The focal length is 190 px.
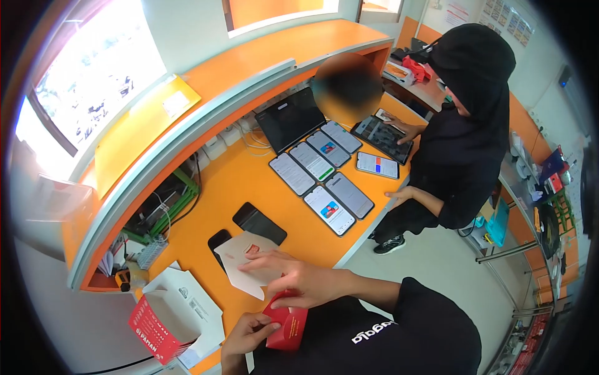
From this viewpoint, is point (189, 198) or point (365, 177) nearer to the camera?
point (189, 198)

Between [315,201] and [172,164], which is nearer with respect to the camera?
[172,164]

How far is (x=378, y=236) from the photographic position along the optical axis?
1.242 meters

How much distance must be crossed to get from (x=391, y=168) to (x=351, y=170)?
0.160 m

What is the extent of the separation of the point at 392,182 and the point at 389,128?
0.265 meters

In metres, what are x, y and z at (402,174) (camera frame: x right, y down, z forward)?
(0.365, -0.059, 0.640)

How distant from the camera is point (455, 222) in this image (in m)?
0.470

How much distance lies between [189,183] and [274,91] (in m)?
0.371

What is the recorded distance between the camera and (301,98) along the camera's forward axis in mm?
1047

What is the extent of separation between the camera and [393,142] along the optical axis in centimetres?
69.5

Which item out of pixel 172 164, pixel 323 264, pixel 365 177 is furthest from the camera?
pixel 365 177

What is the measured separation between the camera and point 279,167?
0.631 m

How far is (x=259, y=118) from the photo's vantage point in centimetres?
60.5

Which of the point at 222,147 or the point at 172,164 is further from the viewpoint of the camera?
the point at 222,147

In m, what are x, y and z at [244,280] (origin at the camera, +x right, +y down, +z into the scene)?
(-0.086, 0.130, 0.248)

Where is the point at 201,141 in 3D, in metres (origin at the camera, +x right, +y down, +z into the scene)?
(-0.209, -0.101, 0.341)

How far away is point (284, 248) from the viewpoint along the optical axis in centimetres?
52.8

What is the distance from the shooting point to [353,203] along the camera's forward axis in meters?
0.584

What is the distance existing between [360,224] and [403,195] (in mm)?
194

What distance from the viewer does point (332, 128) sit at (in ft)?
2.333

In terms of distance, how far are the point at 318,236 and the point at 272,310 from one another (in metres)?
0.311

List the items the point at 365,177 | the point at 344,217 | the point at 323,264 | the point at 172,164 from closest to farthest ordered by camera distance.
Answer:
1. the point at 172,164
2. the point at 323,264
3. the point at 344,217
4. the point at 365,177

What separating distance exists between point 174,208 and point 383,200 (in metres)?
0.678
